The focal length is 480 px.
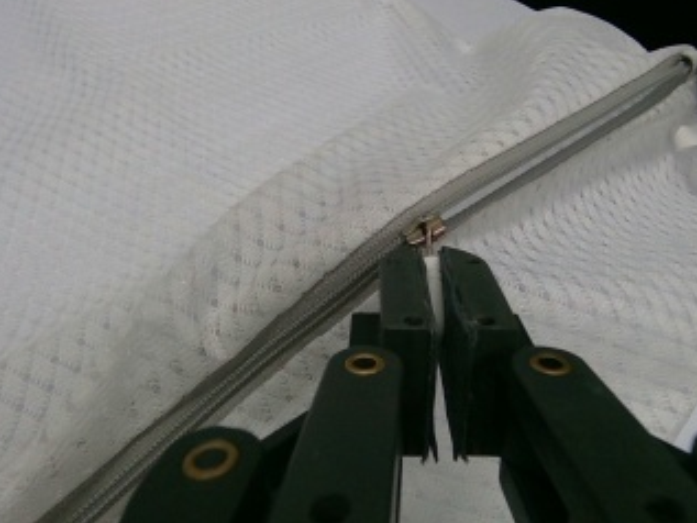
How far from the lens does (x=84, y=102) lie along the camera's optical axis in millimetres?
219

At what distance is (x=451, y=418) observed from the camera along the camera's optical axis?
0.082 m

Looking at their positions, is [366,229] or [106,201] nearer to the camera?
[366,229]

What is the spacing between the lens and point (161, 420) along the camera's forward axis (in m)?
0.103

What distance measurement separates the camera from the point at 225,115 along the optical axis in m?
0.223

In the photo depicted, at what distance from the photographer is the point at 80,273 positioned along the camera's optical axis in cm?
16.2

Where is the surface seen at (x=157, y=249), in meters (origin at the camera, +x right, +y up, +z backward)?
(-0.066, 0.004, -0.171)

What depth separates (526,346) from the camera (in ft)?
0.245

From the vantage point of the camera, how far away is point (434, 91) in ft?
0.822

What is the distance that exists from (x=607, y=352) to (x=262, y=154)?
0.506 ft

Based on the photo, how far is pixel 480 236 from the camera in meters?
0.144

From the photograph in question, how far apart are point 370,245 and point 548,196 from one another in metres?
0.083

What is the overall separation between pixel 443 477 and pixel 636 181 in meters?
0.133

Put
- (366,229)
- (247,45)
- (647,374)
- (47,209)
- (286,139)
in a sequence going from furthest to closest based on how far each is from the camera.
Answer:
(247,45), (286,139), (47,209), (647,374), (366,229)

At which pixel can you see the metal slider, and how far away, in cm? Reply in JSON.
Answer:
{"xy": [427, 231], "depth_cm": 11.5}

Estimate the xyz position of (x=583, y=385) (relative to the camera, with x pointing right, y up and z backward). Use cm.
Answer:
(3.2, -1.7, -6.2)

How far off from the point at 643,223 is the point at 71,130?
0.232 meters

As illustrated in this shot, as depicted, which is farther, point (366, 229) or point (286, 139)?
point (286, 139)
